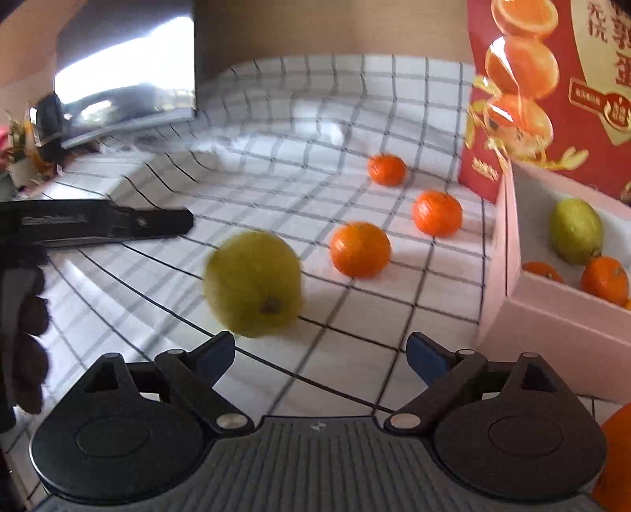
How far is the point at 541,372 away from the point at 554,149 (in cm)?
26.4

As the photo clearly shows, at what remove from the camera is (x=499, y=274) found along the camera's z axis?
0.490 feet

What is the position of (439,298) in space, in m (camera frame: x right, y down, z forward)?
(0.083, 0.021, 0.193)

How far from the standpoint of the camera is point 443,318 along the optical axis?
0.18m

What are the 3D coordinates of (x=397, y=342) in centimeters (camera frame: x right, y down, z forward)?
(4.7, 4.5, 16.8)

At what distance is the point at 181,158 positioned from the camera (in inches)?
15.77

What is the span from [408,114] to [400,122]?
29 mm

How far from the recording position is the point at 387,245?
0.677ft

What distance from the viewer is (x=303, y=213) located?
0.29 metres

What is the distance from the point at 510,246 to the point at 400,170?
207mm

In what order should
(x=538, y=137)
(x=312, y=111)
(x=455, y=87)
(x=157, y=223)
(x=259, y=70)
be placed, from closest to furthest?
(x=157, y=223), (x=538, y=137), (x=455, y=87), (x=312, y=111), (x=259, y=70)

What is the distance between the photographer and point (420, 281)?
0.681 ft

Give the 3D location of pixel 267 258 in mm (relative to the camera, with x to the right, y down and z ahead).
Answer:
(-26, -5, 149)

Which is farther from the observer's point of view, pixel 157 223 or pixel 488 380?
pixel 157 223

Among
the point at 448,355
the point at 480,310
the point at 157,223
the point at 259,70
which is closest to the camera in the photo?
the point at 448,355

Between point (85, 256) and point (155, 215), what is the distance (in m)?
0.21

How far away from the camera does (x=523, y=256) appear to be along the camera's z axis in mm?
216

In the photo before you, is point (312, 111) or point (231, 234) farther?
point (312, 111)

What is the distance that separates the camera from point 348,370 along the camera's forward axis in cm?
15.6

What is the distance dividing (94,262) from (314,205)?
0.831 ft

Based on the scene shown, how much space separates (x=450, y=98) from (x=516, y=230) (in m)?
0.29

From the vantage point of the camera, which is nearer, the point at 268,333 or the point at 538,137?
the point at 268,333

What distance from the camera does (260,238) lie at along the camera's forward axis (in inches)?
6.12
